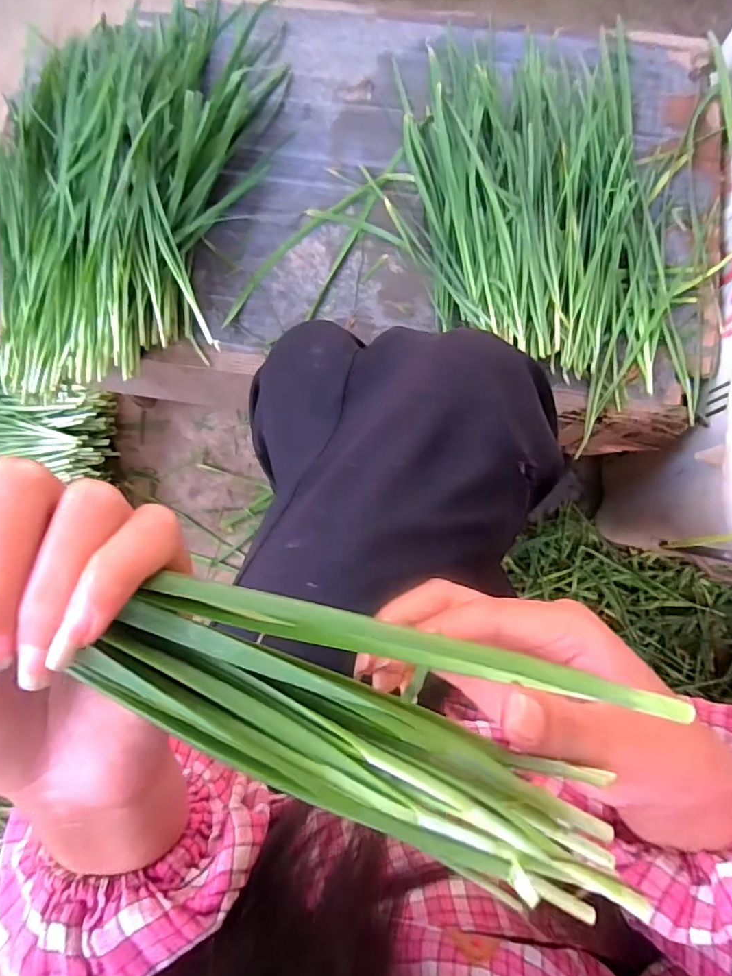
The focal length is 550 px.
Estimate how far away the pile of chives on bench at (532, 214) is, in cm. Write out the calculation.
Edge pixels: (459, 47), (581, 446)
Actual size ≈ 39.2 cm
Size in the image = √((581 - 459)² + (446 - 47)²) = 417 px
Depth = focal length × actual size / size in the image = 550 × 39.2 / 417 = 51.7 cm
